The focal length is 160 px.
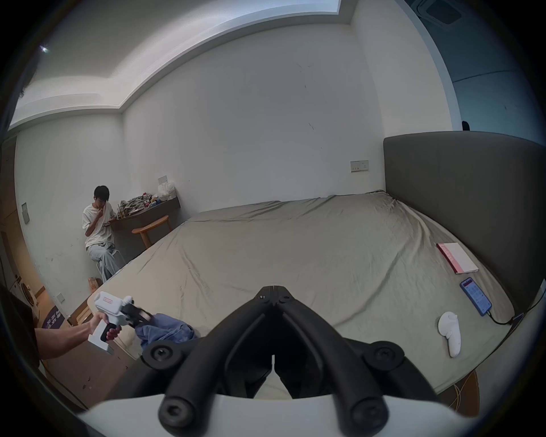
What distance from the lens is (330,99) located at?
3.618 feet

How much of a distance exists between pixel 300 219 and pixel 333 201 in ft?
1.337

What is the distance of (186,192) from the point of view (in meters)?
1.703

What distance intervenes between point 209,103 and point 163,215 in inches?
50.10

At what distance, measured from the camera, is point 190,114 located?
4.427 ft

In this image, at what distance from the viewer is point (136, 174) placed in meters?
1.764

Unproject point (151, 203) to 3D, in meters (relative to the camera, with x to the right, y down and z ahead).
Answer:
(-1.399, -0.183, 1.518)

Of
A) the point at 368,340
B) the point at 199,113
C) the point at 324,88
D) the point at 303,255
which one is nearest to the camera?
the point at 368,340

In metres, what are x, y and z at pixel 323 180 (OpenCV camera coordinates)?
(0.453, -0.349, 1.391)

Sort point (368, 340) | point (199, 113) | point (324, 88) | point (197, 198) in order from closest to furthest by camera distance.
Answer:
point (368, 340) < point (324, 88) < point (199, 113) < point (197, 198)

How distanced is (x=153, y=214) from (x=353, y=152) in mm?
2028

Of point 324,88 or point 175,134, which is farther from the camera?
point 175,134

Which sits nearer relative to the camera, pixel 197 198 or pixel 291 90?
pixel 291 90

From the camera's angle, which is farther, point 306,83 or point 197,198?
point 197,198

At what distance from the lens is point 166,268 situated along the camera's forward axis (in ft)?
2.390

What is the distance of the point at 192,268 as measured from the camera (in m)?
0.700

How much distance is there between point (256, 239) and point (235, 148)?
0.981 metres

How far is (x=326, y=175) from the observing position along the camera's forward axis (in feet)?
4.494

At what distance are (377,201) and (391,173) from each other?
0.292m

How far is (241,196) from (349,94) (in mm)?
1425

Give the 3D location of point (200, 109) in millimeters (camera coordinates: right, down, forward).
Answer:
(-745, -1133, 1315)

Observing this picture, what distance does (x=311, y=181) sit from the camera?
1.413 metres

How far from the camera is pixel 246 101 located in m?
1.230
